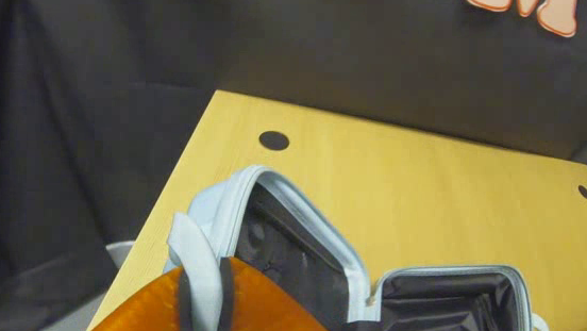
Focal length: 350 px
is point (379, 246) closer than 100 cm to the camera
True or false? true
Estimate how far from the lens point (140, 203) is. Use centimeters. It's 85.3 cm away.
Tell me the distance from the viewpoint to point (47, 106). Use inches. That's 21.5 in.
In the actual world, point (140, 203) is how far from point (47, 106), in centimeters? 40.6 cm or so.
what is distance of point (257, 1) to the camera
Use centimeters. Roughly 51.9 cm.
